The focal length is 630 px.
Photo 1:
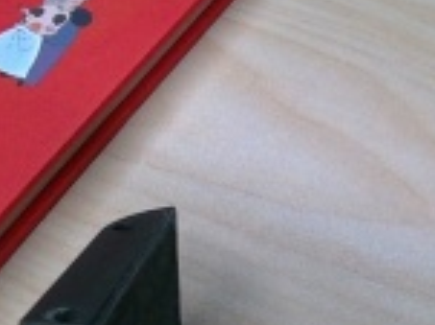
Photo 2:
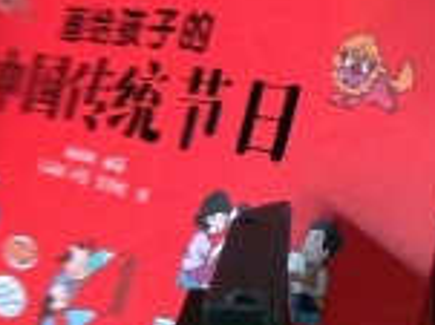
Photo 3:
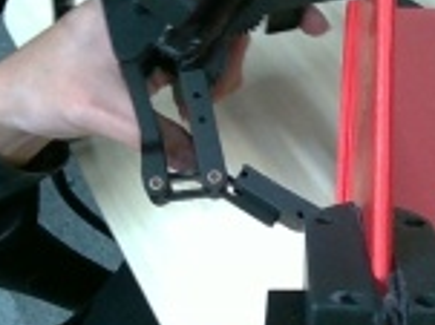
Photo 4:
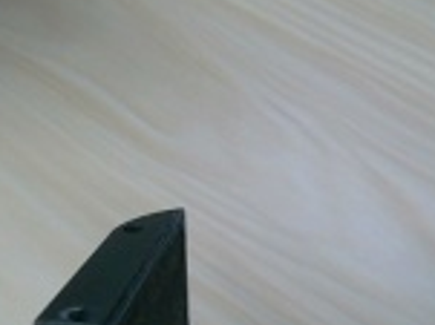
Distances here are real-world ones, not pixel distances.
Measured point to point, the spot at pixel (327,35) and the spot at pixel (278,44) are 18 millimeters apart.
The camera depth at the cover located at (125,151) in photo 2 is 167 millimeters.
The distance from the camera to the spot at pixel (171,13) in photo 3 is 247 millimeters.
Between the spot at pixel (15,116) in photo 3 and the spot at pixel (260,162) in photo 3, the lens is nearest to the spot at pixel (15,116) in photo 3.
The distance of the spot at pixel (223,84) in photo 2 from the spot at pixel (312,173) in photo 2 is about 38 millimeters.
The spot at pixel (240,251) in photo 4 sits 177 millimeters from the camera.
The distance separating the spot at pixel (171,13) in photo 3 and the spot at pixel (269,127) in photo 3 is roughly 125 millimeters.
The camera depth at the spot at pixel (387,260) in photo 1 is 110 millimeters.
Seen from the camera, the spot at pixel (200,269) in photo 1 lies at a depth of 114 millimeters.
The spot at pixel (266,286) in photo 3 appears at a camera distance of 329 millimeters.
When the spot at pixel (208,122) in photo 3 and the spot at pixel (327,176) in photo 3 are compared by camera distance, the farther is the spot at pixel (327,176) in photo 3.
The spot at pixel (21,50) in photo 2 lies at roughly 197 millimeters from the camera.
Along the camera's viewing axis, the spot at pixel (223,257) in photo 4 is 177 millimeters out.
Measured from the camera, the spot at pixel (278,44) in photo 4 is 227 millimeters away.
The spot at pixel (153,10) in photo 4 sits 253 millimeters from the camera.
